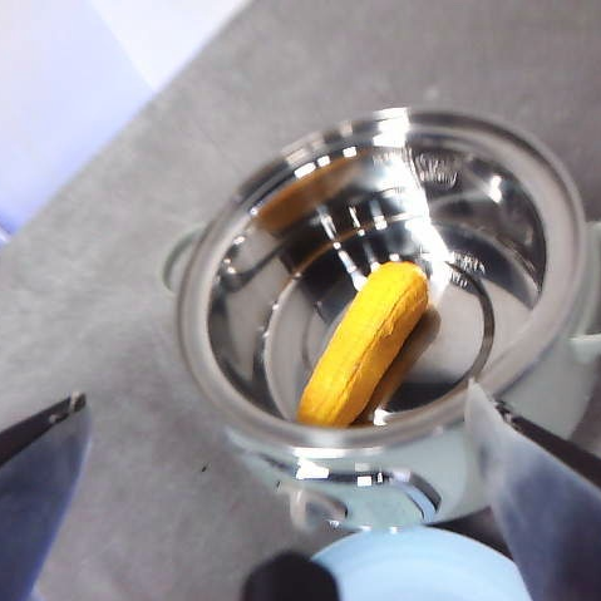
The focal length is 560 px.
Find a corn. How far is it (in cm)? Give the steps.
Location: (390, 304)
Edges: (336, 330), (390, 363)
Span in the image = √((390 - 336)² + (363 - 330)²) = 63 px
Real span ≈ 4.1 cm
Depth = focal length · real span / span in the image = 560 · 4.1 / 63 = 36.4 cm
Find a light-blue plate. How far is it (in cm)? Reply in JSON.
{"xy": [420, 563], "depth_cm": 33.5}
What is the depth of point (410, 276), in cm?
35.8
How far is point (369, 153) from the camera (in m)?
0.38
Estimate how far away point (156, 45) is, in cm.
128.7
